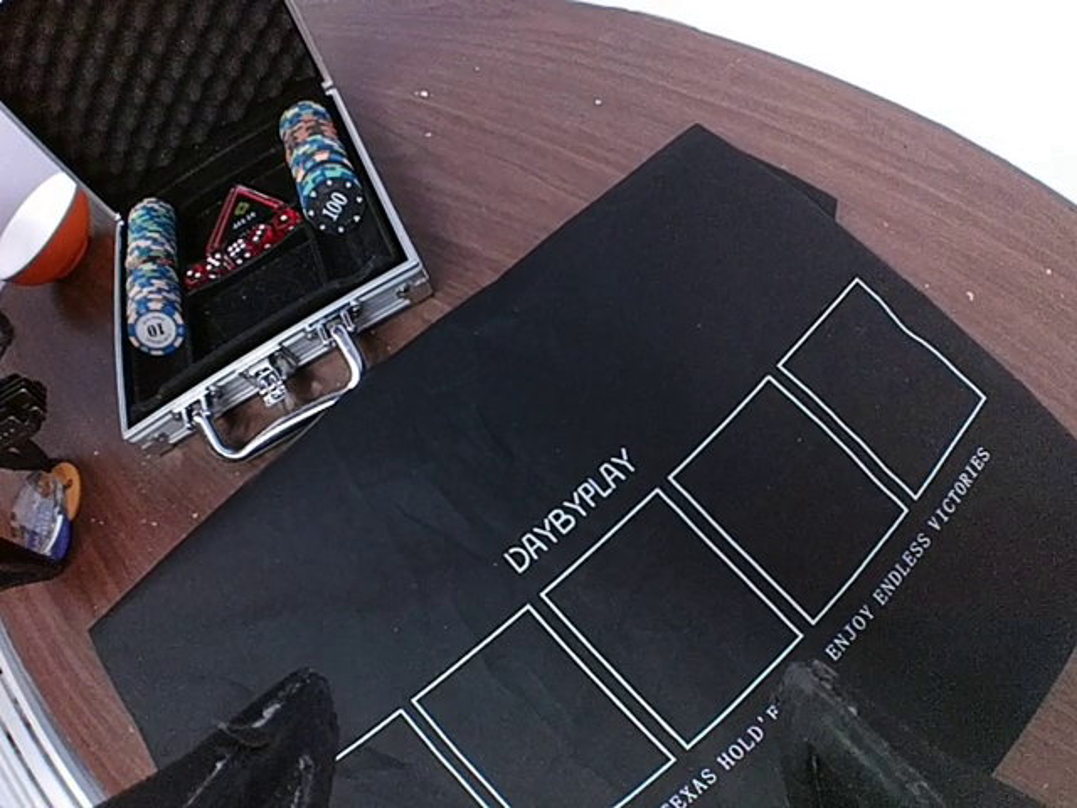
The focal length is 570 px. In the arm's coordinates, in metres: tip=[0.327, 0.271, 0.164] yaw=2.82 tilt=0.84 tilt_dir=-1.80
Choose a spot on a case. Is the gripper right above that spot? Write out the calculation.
Case: pixel (159, 100)
Going straight down, the gripper lands at: (592, 669)
Error right in the picture ≈ -0.281 m
Error up in the picture ≈ 0.337 m
Picture right, in the arm's axes = (cos(yaw), sin(yaw)) = (cos(2.82), sin(2.82)) = (-0.949, 0.316)
Picture up, in the arm's axes = (-sin(yaw), cos(yaw)) = (-0.316, -0.949)
Move = error right · picture right + error up · picture up = -0.281 · (-0.949, 0.316) + 0.337 · (-0.316, -0.949) = (0.160, -0.409) m
New position = tip + move = (0.327, 0.271) + (0.160, -0.409) = (0.487, -0.138) m
Distance to move = √(0.160² + (-0.409)²) = 0.439 m
Lined up (within 0.02 m)? 0.439 ≥ 0.02, so no
